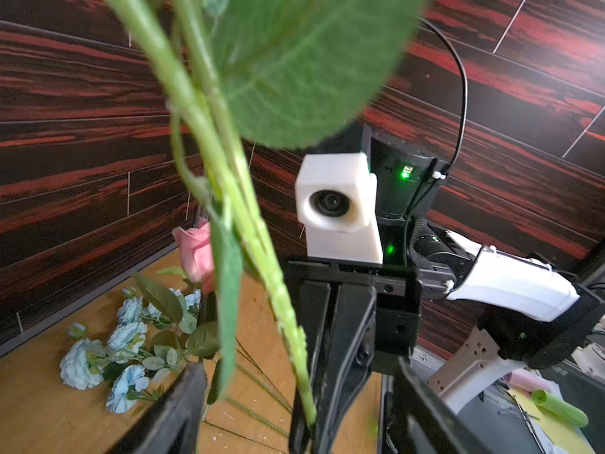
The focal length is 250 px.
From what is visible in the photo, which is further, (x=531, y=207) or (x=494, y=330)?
(x=531, y=207)

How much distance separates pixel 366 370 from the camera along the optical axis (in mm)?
140

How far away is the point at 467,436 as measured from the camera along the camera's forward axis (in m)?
0.064

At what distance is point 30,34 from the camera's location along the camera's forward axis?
317 millimetres

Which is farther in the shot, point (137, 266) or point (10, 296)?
point (137, 266)

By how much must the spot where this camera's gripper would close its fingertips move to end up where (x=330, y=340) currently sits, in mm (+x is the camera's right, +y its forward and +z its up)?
(19, 46, -7)

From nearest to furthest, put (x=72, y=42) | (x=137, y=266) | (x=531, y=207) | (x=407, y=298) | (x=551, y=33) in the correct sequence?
(x=407, y=298), (x=72, y=42), (x=551, y=33), (x=531, y=207), (x=137, y=266)

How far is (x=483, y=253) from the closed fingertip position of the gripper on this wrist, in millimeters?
277

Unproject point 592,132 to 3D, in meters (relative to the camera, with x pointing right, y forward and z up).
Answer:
(0.570, 0.525, 0.175)

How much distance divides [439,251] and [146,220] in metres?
0.692

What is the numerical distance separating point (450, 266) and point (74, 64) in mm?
572

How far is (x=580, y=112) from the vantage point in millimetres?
521

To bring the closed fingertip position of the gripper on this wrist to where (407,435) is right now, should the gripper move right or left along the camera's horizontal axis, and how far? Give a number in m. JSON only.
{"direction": "right", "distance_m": 0.037}

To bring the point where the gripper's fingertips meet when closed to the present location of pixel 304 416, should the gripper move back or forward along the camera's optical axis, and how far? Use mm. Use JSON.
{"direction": "forward", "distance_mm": 24}

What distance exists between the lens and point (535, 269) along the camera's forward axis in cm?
32.1

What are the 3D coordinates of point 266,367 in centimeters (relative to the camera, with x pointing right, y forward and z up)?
(-8.6, 59.9, -31.3)

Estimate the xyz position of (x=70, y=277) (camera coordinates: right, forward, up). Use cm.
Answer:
(-49.6, 52.0, -10.1)

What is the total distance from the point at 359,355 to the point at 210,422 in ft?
1.576

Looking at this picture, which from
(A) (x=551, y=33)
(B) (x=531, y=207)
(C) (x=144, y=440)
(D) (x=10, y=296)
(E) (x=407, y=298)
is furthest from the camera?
(B) (x=531, y=207)

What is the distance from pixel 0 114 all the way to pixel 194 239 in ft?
1.169

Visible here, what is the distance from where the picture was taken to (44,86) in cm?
35.0

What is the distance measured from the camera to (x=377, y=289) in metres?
0.172

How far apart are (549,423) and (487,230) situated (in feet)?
1.748

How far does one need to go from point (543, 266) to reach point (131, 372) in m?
0.649

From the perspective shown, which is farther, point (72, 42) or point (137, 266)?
point (137, 266)

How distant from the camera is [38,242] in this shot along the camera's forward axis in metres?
0.430

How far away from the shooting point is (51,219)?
0.436m
